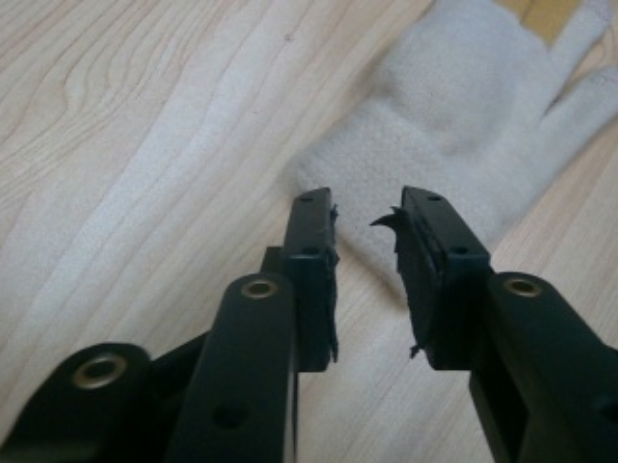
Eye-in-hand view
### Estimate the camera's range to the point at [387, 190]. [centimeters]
16 centimeters.

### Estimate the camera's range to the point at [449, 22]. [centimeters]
17 centimeters.

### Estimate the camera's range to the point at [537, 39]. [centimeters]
20 centimeters.

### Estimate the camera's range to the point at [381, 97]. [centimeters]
17 centimeters.

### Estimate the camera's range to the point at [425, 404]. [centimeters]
16 centimeters.

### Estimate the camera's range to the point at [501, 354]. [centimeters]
7 centimeters.

